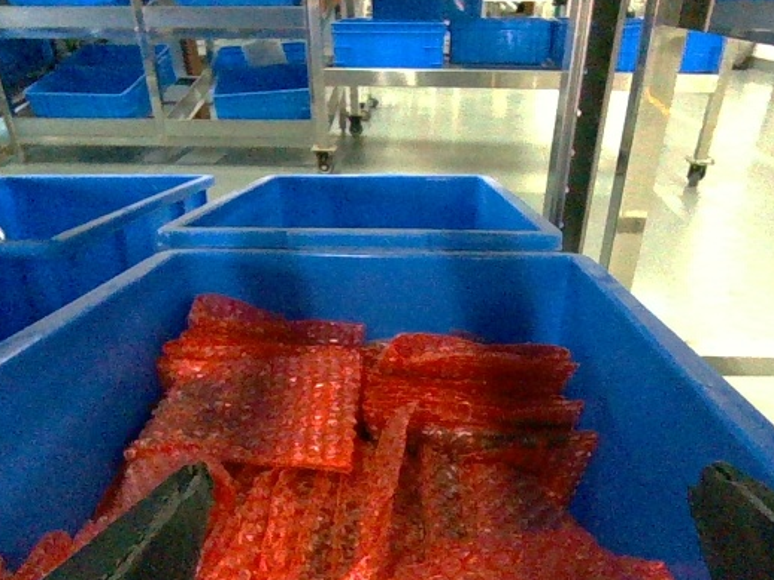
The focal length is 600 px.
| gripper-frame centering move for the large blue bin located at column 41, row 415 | left by 19.3cm and down by 11.5cm |
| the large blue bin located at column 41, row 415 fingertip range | 28.0cm |
